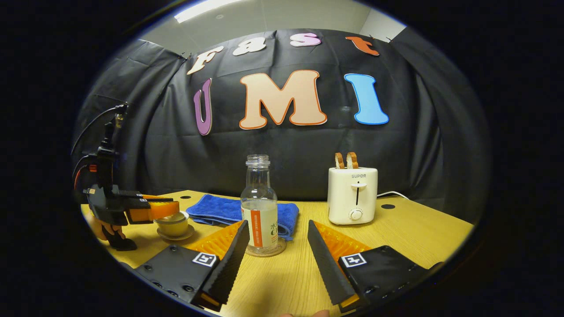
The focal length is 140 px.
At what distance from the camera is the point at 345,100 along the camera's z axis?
1.580ft

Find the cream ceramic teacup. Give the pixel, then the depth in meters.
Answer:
(173, 224), 0.184 meters

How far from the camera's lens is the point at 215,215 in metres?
0.320

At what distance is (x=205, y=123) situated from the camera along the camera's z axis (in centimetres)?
59.6

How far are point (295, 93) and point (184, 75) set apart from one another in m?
0.907

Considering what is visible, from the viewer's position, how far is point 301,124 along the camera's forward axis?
521 millimetres

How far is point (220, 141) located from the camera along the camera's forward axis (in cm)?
61.0

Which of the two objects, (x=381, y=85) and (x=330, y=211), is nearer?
(x=330, y=211)

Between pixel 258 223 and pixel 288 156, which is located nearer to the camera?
pixel 258 223

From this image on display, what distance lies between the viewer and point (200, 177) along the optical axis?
666 millimetres

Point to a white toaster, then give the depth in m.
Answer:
(352, 196), 0.293 m

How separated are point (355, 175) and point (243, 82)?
2.064ft

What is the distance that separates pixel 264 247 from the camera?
0.207 metres

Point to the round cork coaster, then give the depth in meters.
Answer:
(275, 251), 0.219 meters

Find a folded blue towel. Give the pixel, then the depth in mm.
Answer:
(220, 210), 370 mm

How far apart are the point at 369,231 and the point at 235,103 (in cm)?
73.6

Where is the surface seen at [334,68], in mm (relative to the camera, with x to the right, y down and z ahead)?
(243, -494, 483)

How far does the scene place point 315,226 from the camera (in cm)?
12.6

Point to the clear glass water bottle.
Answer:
(259, 203)

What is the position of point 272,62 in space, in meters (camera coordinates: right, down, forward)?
(-0.048, -0.576, 0.545)

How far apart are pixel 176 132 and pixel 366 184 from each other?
96.3 cm

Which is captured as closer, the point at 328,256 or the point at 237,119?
the point at 328,256
